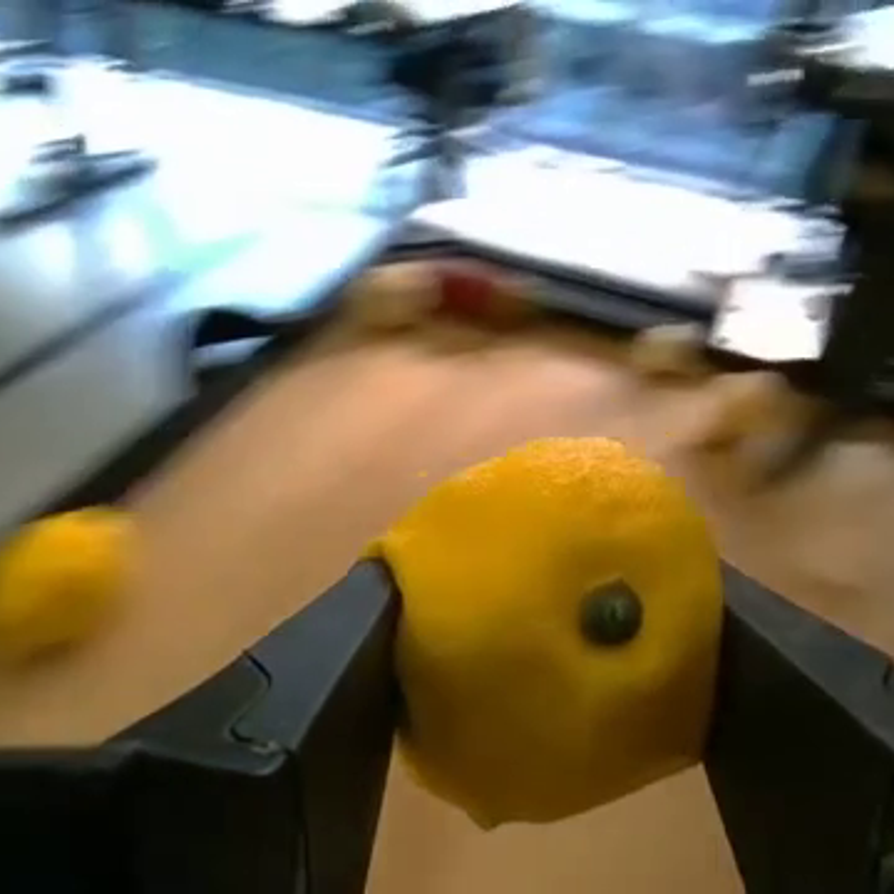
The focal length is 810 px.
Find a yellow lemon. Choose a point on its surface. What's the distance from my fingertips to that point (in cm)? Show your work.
Where the fingertips would meet: pixel (549, 595), depth ≈ 11.0 cm
Yellow lemon: pixel (38, 599), depth ≈ 34.1 cm
Ahead = object depth − fingertip depth = 34.1 − 11.0 = 23.1 cm
Right of the fingertips ≈ -19.6 cm
Down from the fingertips ≈ 4.3 cm
Total distance = √(ahead² + right² + down²) = √(23.1² + (-19.6)² + 4.3²) = 30.6 cm
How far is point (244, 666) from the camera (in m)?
0.074
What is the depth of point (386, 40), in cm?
175.1
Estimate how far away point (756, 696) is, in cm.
8.1
